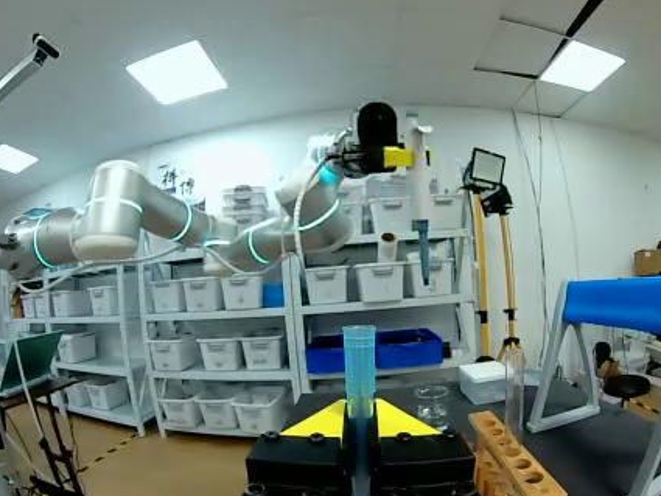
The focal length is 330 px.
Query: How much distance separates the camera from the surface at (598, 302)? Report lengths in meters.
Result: 0.355 m
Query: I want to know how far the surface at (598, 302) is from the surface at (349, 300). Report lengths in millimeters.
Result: 1821 mm
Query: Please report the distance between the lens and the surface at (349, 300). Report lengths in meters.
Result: 2.135 m
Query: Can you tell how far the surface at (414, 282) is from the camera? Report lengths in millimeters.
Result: 1972 mm
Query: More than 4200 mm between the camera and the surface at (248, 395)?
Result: no
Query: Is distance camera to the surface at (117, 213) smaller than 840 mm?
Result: yes
